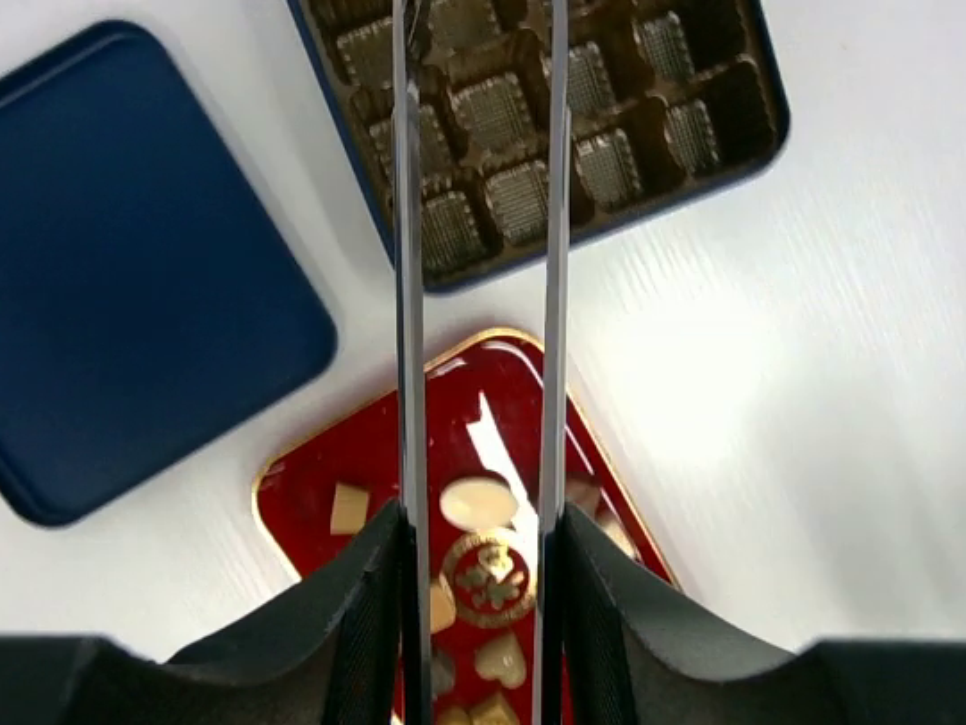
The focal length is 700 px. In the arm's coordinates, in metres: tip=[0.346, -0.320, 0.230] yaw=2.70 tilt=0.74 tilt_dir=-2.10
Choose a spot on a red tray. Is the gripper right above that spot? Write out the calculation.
Red tray: pixel (484, 384)
Spot straight below the gripper: (451, 408)
Offset right in the picture ~ 0.016 m
Offset up in the picture ~ 0.012 m
Picture right, in the arm's axes = (cos(yaw), sin(yaw)) = (cos(2.70), sin(2.70)) = (-0.904, 0.427)
Picture up, in the arm's axes = (-sin(yaw), cos(yaw)) = (-0.427, -0.904)
Move = offset right * picture right + offset up * picture up = 0.016 * (-0.904, 0.427) + 0.012 * (-0.427, -0.904) = (-0.020, -0.004) m
New position = tip + move = (0.346, -0.320) + (-0.020, -0.004) = (0.326, -0.324) m
Distance to move = sqrt((-0.020)**2 + (-0.004)**2) = 0.02040 m
Lined up (within 0.02 m)? 0.02040 >= 0.02, so no
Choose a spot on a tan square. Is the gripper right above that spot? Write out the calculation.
Tan square: pixel (349, 504)
Spot straight below the gripper: (451, 408)
Offset right in the picture ~ -0.052 m
Offset up in the picture ~ -0.046 m
Picture right, in the arm's axes = (cos(yaw), sin(yaw)) = (cos(2.70), sin(2.70)) = (-0.904, 0.427)
Picture up, in the arm's axes = (-sin(yaw), cos(yaw)) = (-0.427, -0.904)
Move = offset right * picture right + offset up * picture up = -0.052 * (-0.904, 0.427) + (-0.046) * (-0.427, -0.904) = (0.067, 0.019) m
New position = tip + move = (0.346, -0.320) + (0.067, 0.019) = (0.413, -0.301) m
Distance to move = sqrt(0.067**2 + 0.019**2) = 0.070 m
Lined up (within 0.02 m)? 0.070 >= 0.02, so no
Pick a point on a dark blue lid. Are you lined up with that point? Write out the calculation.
Dark blue lid: pixel (120, 304)
Spot straight below the gripper: (451, 408)
Offset right in the picture ~ -0.162 m
Offset up in the picture ~ 0.053 m
Picture right, in the arm's axes = (cos(yaw), sin(yaw)) = (cos(2.70), sin(2.70)) = (-0.904, 0.427)
Picture up, in the arm's axes = (-sin(yaw), cos(yaw)) = (-0.427, -0.904)
Move = offset right * picture right + offset up * picture up = -0.162 * (-0.904, 0.427) + 0.053 * (-0.427, -0.904) = (0.124, -0.117) m
New position = tip + move = (0.346, -0.320) + (0.124, -0.117) = (0.470, -0.437) m
Distance to move = sqrt(0.124**2 + (-0.117)**2) = 0.170 m
Lined up (within 0.02 m)? 0.170 >= 0.02, so no
